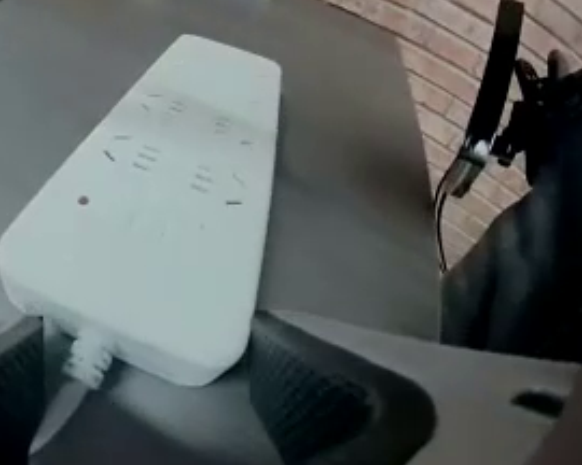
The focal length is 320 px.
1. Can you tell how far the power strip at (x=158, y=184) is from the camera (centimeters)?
The power strip at (x=158, y=184) sits about 12cm away.
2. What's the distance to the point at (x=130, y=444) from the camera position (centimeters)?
About 9cm.
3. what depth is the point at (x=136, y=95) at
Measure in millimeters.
143mm, roughly.
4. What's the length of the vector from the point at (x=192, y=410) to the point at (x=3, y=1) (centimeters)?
The distance is about 42cm.
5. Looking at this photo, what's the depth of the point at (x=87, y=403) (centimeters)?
Somewhere near 9cm.
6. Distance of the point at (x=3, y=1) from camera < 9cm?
No.
